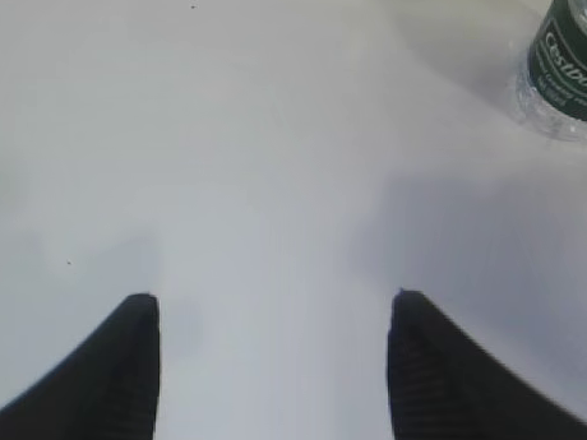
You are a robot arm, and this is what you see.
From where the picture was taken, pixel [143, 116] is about 33.6 cm away.
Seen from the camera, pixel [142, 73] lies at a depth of 34.4 cm.
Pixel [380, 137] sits 32.5 cm from the camera.
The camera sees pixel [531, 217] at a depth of 30.9 cm.
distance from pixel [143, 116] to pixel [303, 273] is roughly 12.3 cm
